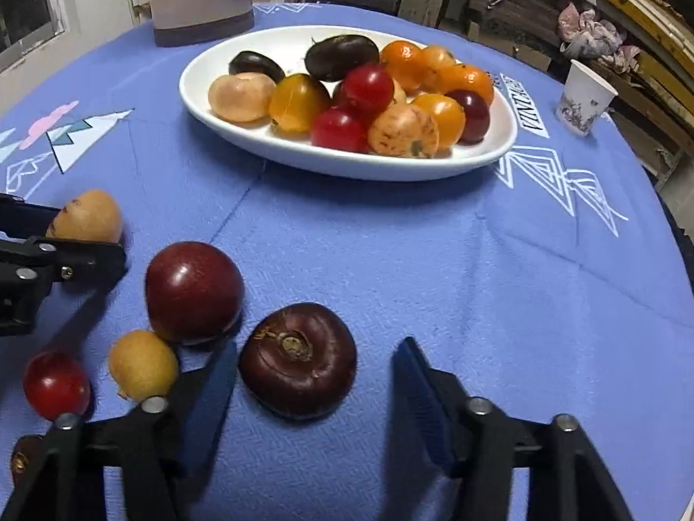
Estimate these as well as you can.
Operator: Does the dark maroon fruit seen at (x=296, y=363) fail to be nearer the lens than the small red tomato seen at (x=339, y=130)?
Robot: no
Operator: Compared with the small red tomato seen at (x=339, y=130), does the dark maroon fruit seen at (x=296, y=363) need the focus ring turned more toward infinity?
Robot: no
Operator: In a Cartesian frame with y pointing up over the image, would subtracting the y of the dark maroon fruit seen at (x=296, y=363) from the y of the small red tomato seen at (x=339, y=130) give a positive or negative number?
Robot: positive
